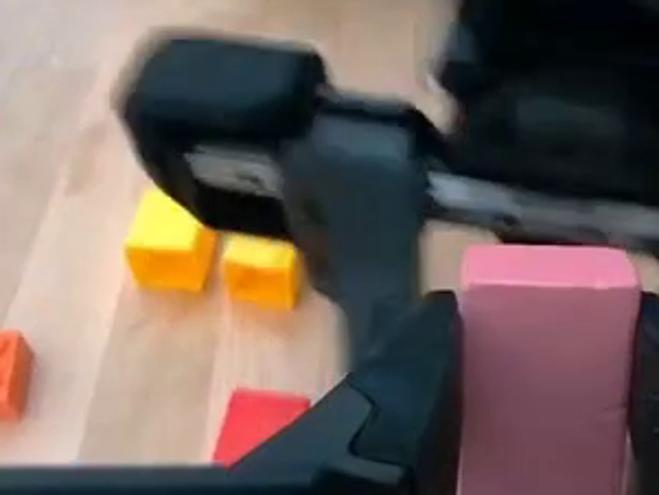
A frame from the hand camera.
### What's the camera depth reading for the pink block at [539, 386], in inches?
About 3.7 in.

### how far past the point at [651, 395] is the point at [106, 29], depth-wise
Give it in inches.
About 15.7 in.

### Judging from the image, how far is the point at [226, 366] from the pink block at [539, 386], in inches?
About 10.1 in.

